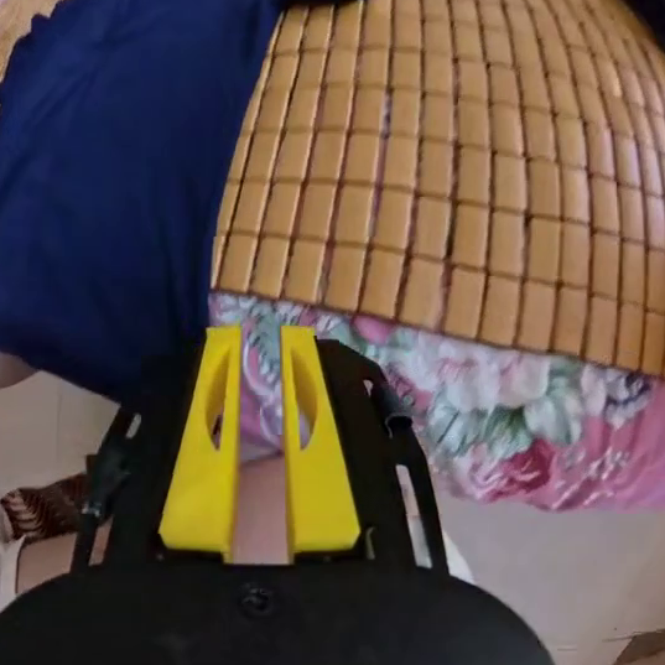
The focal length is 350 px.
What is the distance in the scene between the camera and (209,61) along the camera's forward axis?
0.251m

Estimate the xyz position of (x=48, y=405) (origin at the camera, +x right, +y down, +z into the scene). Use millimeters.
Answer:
(-900, 249, 857)

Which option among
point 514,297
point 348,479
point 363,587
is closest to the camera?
point 363,587

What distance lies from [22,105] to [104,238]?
0.302 m

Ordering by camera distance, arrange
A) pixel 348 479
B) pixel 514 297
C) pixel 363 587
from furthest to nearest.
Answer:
pixel 514 297, pixel 348 479, pixel 363 587

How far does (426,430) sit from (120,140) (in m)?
0.360

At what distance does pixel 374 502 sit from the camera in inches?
2.65

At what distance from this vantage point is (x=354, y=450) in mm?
78

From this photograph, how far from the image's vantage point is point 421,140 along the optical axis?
0.228 m

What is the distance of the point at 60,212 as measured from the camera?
26.4cm

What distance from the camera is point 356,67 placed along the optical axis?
0.234 m

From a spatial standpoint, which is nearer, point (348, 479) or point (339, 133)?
point (348, 479)

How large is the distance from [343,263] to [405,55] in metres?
0.183

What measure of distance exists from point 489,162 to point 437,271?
90mm

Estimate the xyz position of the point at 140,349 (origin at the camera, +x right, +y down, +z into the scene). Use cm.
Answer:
(-16.0, 1.5, 26.1)

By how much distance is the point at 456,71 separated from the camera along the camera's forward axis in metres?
0.225

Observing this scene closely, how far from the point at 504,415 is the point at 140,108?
0.400 m

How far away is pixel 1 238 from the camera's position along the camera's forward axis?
0.273 meters

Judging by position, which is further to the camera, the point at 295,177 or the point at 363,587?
the point at 295,177

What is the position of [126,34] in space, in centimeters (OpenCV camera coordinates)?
(-21.7, -35.3, 26.4)

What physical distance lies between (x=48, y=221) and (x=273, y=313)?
0.266 metres

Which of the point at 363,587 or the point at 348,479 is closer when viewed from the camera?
the point at 363,587

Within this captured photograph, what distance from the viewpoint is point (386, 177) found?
22.9 centimetres
